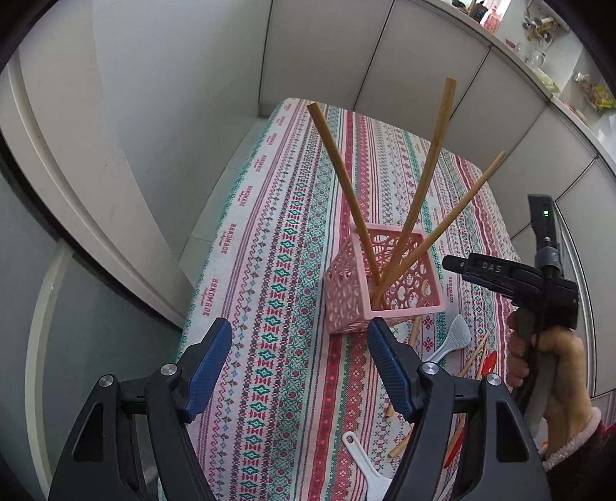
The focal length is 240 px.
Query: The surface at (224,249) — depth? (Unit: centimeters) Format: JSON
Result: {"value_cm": 26.0}
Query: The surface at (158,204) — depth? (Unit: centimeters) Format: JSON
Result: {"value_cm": 40.7}
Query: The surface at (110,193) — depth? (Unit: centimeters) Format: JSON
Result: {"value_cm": 13.3}
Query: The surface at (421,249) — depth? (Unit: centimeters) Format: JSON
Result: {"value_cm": 18.4}
